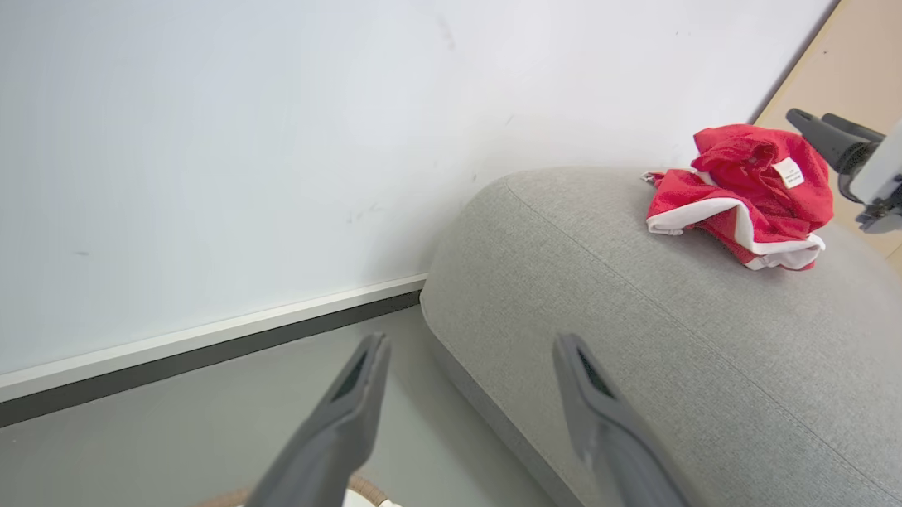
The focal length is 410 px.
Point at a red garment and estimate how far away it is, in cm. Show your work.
Location: (738, 201)
Endpoints: (655, 181), (831, 210)
Apparent span = √((831 − 655)² + (210 − 181)²) = 178 px
Actual span ≈ 17.6 cm
Distance = focal length × actual span ÷ apparent span = 410 × 17.6 ÷ 178 = 40.5 cm
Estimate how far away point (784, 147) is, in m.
0.40
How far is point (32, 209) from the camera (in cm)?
30.9
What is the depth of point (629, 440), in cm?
7.3
